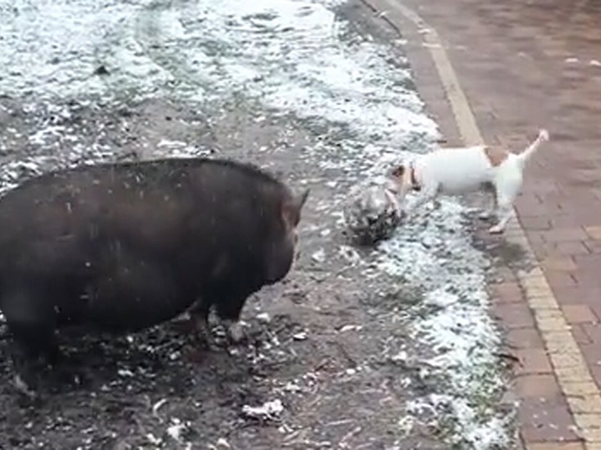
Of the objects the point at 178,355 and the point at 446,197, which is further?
the point at 446,197

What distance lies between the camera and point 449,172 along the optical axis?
5960mm

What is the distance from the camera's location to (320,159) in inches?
287

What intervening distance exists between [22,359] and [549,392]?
6.97 ft

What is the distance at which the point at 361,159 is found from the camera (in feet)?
23.8

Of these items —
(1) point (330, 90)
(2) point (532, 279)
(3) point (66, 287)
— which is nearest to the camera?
(3) point (66, 287)

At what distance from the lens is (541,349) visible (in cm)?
502

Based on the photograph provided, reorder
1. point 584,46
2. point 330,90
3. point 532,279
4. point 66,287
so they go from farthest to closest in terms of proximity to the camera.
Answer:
point 584,46 → point 330,90 → point 532,279 → point 66,287

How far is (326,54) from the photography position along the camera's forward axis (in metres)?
9.99

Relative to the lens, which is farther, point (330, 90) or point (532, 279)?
point (330, 90)

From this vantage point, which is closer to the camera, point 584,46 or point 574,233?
point 574,233

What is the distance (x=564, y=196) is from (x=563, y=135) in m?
1.30

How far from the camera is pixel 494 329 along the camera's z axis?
5.18 metres

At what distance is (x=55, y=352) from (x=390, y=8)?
823 centimetres

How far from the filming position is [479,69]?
31.8ft

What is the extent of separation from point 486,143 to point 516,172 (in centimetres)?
164

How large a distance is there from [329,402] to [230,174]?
3.38 ft

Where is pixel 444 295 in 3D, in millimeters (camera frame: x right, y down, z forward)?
(688, 339, 5455)

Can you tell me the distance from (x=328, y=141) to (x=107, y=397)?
3529 millimetres

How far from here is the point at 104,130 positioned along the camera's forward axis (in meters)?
7.58

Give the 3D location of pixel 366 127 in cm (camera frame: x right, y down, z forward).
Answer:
(45, -67, 784)

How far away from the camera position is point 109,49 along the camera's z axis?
31.9 ft

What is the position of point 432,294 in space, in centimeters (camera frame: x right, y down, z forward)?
(63, 33, 547)
